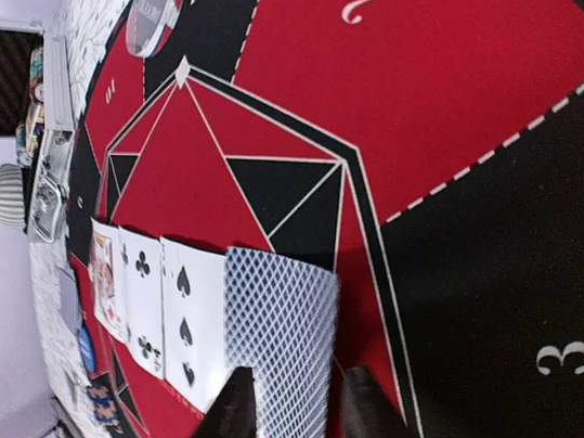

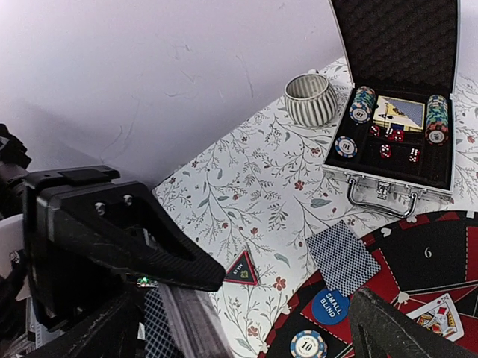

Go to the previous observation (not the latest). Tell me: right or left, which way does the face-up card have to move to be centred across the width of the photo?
right
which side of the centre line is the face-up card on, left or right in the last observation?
right
